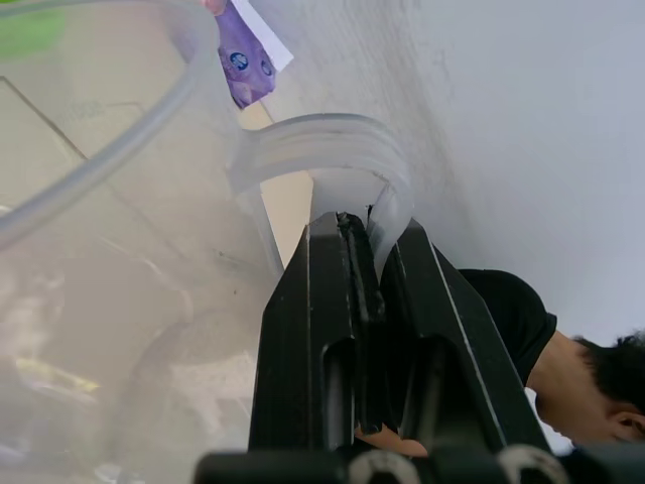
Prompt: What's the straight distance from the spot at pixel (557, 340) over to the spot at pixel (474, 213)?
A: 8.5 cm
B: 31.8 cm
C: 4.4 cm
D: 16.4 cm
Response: B: 31.8 cm

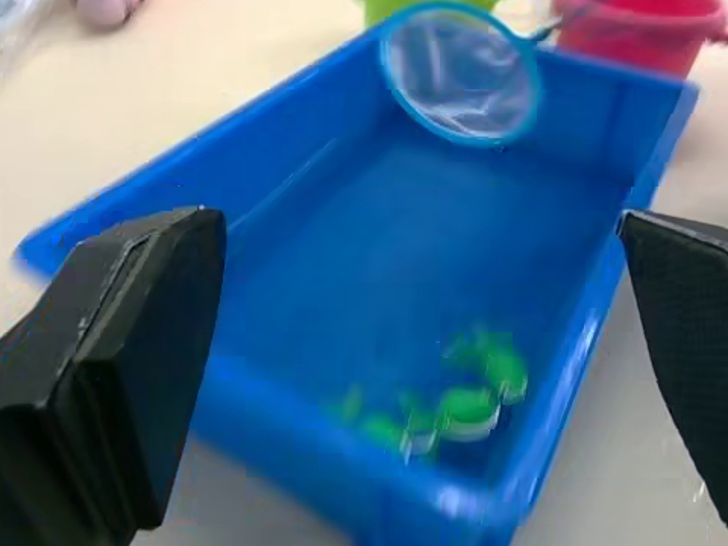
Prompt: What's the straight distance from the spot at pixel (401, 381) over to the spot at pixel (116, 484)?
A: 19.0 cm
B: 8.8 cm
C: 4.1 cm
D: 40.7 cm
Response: A: 19.0 cm

